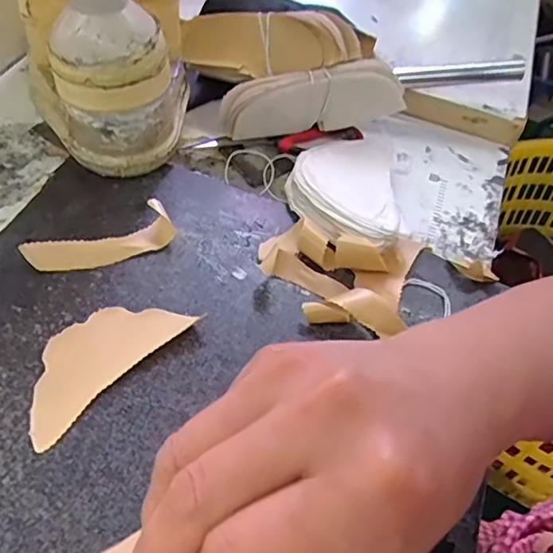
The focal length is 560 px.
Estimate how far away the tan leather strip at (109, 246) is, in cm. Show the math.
Endpoints: (31, 266), (169, 218)
Actual size ≈ 11.5 cm
Size in the image = sqrt((169 - 31)^2 + (266 - 218)^2) = 146 px
Depth = focal length * actual size / size in the image = 560 * 11.5 / 146 = 44.1 cm
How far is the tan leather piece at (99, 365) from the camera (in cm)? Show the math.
Endpoints: (38, 453), (200, 316)
Actual size ≈ 14.7 cm
Size in the image = sqrt((200 - 38)^2 + (453 - 316)^2) = 212 px
Depth = focal length * actual size / size in the image = 560 * 14.7 / 212 = 38.8 cm
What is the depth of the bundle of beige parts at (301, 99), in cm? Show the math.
Endpoints: (221, 118), (402, 86)
Actual size ≈ 18.0 cm
Size in the image = sqrt((402 - 221)^2 + (118 - 86)^2) = 184 px
Depth = focal length * actual size / size in the image = 560 * 18.0 / 184 = 54.8 cm
